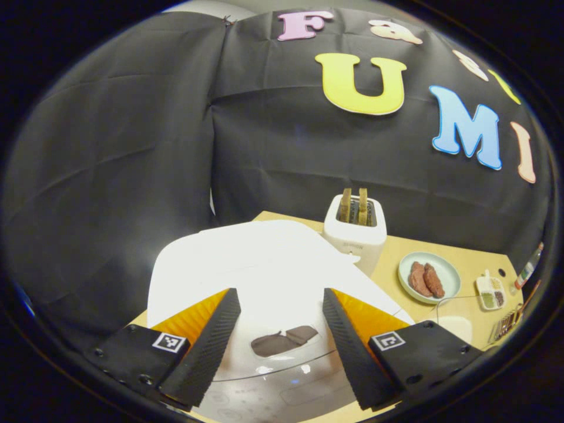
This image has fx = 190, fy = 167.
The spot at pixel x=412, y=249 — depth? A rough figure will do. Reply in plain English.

That's 21 inches.

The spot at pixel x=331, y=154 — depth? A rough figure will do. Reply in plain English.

That's 26 inches.

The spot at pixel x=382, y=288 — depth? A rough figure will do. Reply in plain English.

That's 16 inches.

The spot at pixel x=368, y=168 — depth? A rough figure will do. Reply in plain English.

That's 24 inches.

